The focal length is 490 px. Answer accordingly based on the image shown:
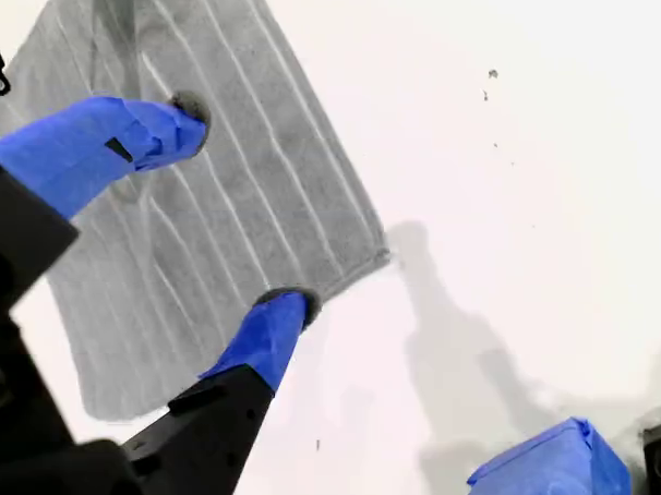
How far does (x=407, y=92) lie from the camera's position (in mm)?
229

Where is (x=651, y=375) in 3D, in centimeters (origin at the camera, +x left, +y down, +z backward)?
(-11.9, 4.8, -18.2)

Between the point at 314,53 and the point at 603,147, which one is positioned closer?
the point at 603,147

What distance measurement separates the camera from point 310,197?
26.2 cm

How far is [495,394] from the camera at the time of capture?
8.41 inches

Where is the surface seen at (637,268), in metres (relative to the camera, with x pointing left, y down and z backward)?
(-0.114, 0.008, -0.182)

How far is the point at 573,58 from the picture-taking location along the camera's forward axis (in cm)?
19.0

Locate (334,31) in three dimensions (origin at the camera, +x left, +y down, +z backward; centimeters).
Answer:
(-0.2, -10.9, -24.9)

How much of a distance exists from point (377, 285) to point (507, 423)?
3.31 inches

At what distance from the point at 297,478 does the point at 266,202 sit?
0.502 feet

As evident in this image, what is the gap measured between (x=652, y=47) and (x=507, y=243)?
0.087 m

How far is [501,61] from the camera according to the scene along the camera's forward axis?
0.204 m

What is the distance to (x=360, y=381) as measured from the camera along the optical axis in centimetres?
25.2

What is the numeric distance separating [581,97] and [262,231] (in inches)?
6.67

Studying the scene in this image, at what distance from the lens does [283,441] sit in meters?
0.278

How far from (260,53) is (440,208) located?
0.443 ft

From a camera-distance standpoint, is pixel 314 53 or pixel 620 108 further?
pixel 314 53

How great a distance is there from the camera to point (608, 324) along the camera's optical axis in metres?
0.189

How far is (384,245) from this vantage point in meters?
0.240

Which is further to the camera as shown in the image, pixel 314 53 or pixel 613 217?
pixel 314 53

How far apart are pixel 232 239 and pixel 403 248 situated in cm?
10.8
